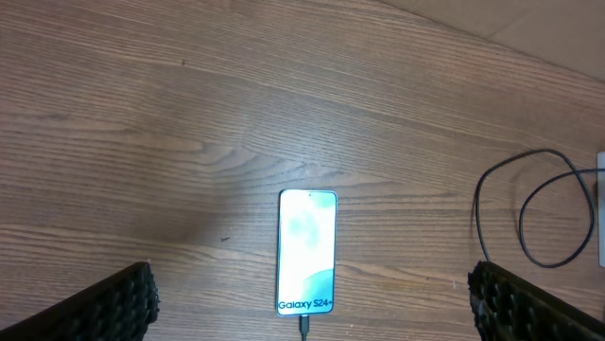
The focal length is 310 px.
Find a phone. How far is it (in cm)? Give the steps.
Pixel: (307, 206)
Edge pixels: (305, 313), (308, 190)
Span in pixels = √((308 − 305)² + (313 − 190)²) = 123 px
Real span ≈ 15.5 cm
Depth = focal length × real span ÷ span in pixels = 310 × 15.5 ÷ 123 = 39.1 cm
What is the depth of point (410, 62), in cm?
45.3
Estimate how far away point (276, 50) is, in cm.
40.0
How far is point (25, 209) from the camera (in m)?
0.32
